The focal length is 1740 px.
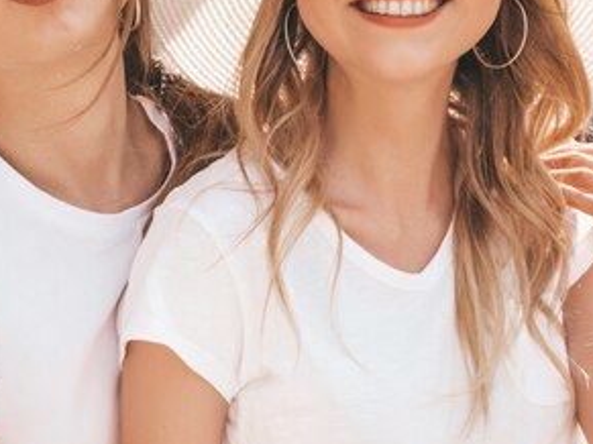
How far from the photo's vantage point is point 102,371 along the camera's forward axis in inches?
89.9

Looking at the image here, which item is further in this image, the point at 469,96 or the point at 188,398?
the point at 469,96

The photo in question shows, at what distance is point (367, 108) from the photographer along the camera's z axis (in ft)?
7.75

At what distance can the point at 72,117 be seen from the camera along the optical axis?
2.44m

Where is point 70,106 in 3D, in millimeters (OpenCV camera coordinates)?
(-320, -163, 2441)

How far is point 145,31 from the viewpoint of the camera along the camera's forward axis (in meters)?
2.66

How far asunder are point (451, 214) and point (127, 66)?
2.16 feet

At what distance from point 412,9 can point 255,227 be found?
14.4 inches

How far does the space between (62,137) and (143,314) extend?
1.34ft

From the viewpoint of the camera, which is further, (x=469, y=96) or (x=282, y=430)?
(x=469, y=96)

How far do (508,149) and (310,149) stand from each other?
1.10ft

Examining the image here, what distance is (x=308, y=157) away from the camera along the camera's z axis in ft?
7.49

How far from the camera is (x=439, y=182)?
242 cm

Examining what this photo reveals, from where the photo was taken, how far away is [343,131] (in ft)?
7.82

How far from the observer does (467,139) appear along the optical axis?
8.16 ft

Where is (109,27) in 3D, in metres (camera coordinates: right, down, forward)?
(-0.27, -0.28, 2.49)

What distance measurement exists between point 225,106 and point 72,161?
0.29 metres

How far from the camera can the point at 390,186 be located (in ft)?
7.72

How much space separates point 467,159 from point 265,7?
1.20 feet

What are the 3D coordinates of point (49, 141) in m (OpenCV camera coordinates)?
(-0.35, -0.11, 2.44)

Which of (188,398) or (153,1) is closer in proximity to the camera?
(188,398)
